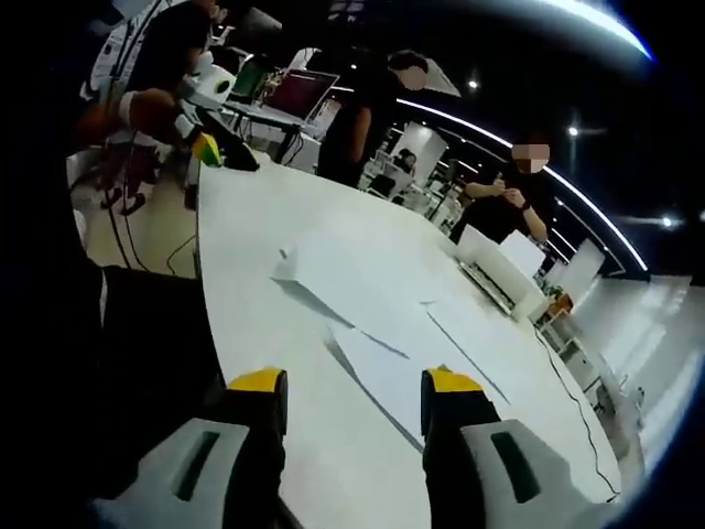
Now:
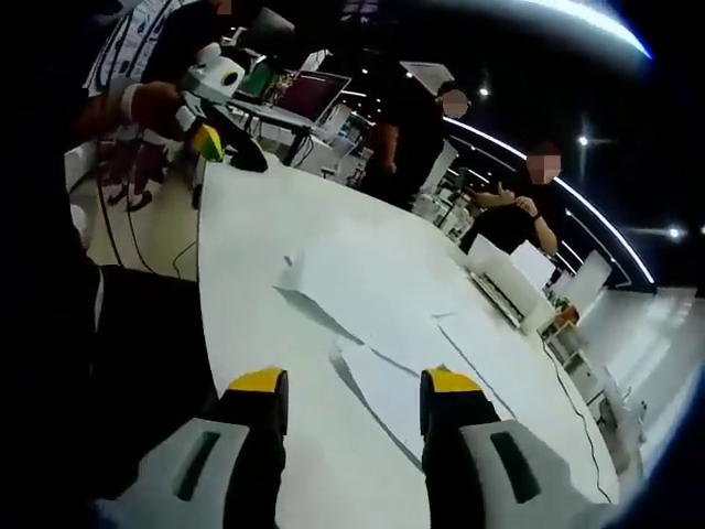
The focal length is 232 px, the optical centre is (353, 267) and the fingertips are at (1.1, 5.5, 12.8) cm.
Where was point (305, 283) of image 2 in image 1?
[299, 273]
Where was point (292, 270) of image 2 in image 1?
[287, 262]
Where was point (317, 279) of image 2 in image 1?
[312, 270]
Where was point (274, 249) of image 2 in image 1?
[269, 243]
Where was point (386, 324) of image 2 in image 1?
[376, 311]
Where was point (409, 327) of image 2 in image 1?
[399, 314]
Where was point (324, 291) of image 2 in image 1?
[318, 281]
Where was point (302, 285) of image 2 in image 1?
[296, 276]
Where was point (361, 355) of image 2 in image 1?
[354, 338]
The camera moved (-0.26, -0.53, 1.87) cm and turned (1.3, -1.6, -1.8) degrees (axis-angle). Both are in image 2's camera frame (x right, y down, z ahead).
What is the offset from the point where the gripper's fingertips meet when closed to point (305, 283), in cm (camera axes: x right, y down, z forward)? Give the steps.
In image 1: (299, 273)
Lens distortion: small
Corrected for the turn = (299, 273) rotated by (-1.3, 1.6, 1.8) degrees = (306, 277)
Disparity in y = 277 - 283 = -6 px, too small to triangulate
Depth by eye ≈ 25.5 cm
Right of the camera = (x - centre x) * depth / focal length = (305 - 353) * 25.5 / 232 = -5.3 cm
Down from the camera = (y - centre y) * depth / focal length = (283 - 267) * 25.5 / 232 = 1.8 cm
From the fingertips = (right, down, depth) - fingertips = (-5.3, 1.8, 25.5) - (1.1, 5.5, 12.8) = (-6.4, -3.7, 12.7) cm
Between the fingers? no
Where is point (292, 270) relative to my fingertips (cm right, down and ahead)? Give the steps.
In image 1: (287, 262)
Lens distortion: small
Corrected for the turn = (287, 262) rotated by (-1.3, 1.6, 1.8) degrees = (294, 265)
Disparity in y = 265 - 270 = -5 px, too small to triangulate
Depth by eye ≈ 27.5 cm
Right of the camera ≈ -7.4 cm
Down from the camera ≈ 0.4 cm
From the fingertips = (right, down, depth) - fingertips = (-7.4, 0.4, 27.5) - (1.1, 5.5, 12.8) = (-8.5, -5.1, 14.7) cm
Between the fingers? no
